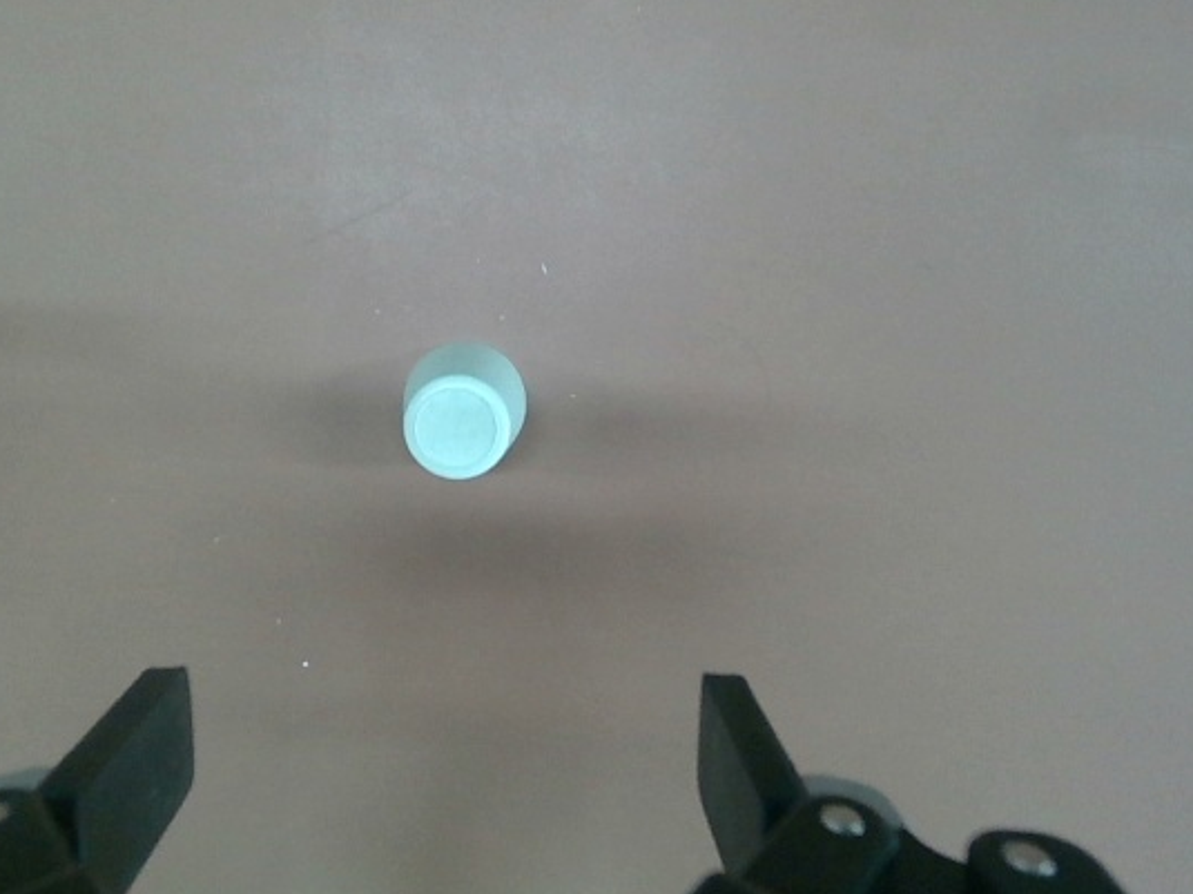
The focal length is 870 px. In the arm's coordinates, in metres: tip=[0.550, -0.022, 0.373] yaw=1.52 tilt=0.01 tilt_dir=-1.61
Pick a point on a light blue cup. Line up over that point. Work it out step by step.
Light blue cup: pixel (464, 404)
Spot straight below the gripper: (489, 429)
Error right in the picture ≈ -0.013 m
Error up in the picture ≈ 0.013 m
Picture right, in the arm's axes = (cos(yaw), sin(yaw)) = (cos(1.52), sin(1.52)) = (0.051, 0.999)
Picture up, in the arm's axes = (-sin(yaw), cos(yaw)) = (-0.999, 0.051)
Move = error right × picture right + error up × picture up = -0.013 × (0.051, 0.999) + 0.013 × (-0.999, 0.051) = (-0.014, -0.012) m
Target = tip + move = (0.550, -0.022) + (-0.014, -0.012) = (0.536, -0.034) m
Distance to move = √((-0.014)² + (-0.012)²) = 0.018 m
Lined up before moving (within 0.02 m)? 0.018 < 0.02, so yes
